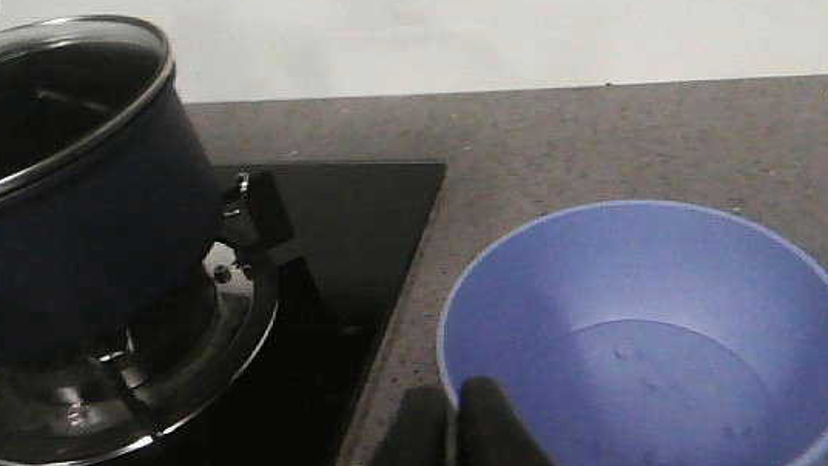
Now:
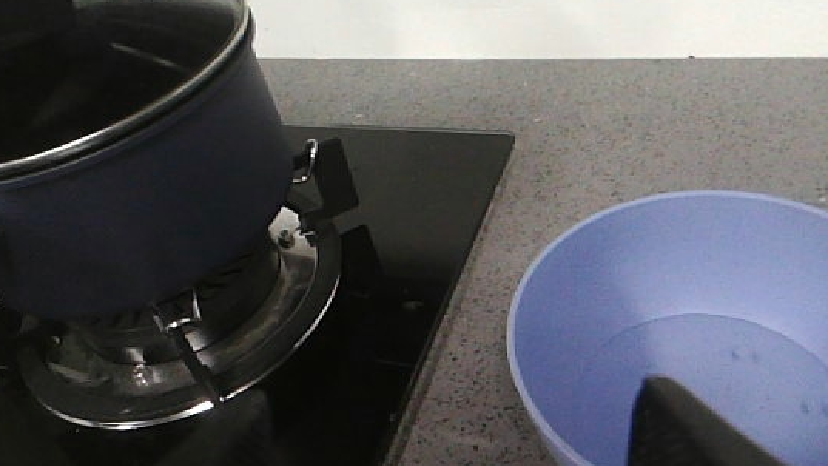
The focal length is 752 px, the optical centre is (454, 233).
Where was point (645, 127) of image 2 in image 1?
[569, 150]
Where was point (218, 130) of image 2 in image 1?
[145, 165]
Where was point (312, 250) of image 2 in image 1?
[249, 283]
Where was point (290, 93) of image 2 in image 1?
[224, 134]
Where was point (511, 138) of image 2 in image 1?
[442, 166]
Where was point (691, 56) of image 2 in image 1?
[608, 83]
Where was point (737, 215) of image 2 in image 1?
[652, 223]
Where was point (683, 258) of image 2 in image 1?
[606, 267]
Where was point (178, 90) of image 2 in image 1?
[102, 126]
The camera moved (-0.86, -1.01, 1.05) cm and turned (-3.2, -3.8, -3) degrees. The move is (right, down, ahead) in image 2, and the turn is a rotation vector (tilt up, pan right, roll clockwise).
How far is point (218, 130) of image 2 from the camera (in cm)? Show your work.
Same point in image 1: (145, 165)
Lens distortion: small
Corrected for the turn = (145, 165) rotated by (3.2, 3.8, 3) degrees = (205, 110)
Disparity in y = 110 − 130 = -20 px
Pixels from centre = 110 − 233 = -123 px
Depth = (focal length × move down − pixels from centre × move ahead) / disparity = (752 × (-1.01) − (-123) × 1.05) / (-20) = (-759.52 − (-129.15)) / (-20) = -630.37 / (-20) = 31.5 cm
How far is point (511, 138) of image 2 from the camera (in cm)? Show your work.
Same point in image 1: (442, 166)
Lens distortion: small
Corrected for the turn = (442, 166) rotated by (3.2, 3.8, 3) degrees = (497, 124)
Disparity in x = 497 − 511 = -14 px
Pixels from centre = 497 − 454 = 43 px
Depth = (focal length × move right − pixels from centre × move ahead) / disparity = (752 × (-0.86) − 43 × 1.05) / (-14) = (-646.72 − 45.15) / (-14) = -691.87 / (-14) = 49.4 cm
